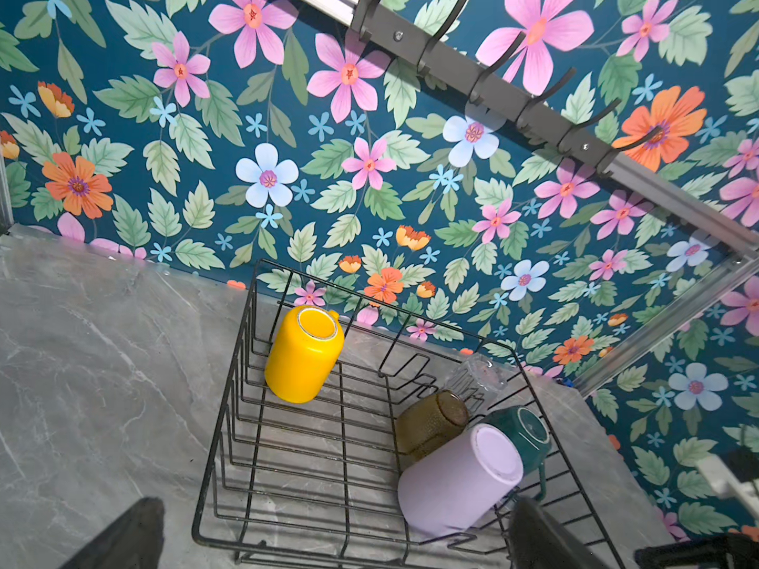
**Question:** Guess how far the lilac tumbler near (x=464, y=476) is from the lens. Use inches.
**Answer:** Approximately 13.7 in.

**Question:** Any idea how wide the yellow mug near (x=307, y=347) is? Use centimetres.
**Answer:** 7.7 cm or so.

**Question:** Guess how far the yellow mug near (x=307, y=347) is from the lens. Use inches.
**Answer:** About 15.9 in.

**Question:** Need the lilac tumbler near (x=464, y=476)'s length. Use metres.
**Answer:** Somewhere around 0.144 m.

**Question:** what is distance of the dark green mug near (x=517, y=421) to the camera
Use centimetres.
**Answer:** 42.8 cm.

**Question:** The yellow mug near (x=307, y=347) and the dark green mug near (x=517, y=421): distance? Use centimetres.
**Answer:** I'd say 27.0 cm.

